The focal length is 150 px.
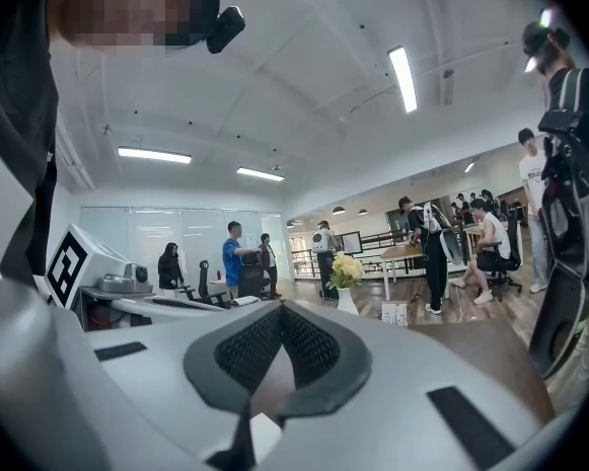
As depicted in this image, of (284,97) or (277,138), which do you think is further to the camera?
(277,138)

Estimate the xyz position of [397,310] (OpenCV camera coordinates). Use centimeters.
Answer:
(37.9, 27.6, 47.3)

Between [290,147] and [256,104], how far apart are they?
140.6 centimetres

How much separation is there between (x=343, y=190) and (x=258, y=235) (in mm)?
2508

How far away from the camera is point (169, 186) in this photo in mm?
2744

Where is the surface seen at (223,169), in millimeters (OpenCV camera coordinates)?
(-1850, -1720, 3541)

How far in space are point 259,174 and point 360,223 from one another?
10.863 feet

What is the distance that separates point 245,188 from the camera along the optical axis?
13.574 ft

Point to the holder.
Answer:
(266, 434)

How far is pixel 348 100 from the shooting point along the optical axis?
2.255 meters

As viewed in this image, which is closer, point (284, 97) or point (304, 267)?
point (284, 97)

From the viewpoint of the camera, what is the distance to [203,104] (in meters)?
1.794

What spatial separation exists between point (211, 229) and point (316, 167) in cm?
318.2

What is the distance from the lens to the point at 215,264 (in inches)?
123.65

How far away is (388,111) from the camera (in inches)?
93.12

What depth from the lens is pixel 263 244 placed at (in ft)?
11.228

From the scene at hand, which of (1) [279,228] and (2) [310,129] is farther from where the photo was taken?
(1) [279,228]

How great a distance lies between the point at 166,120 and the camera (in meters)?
1.752
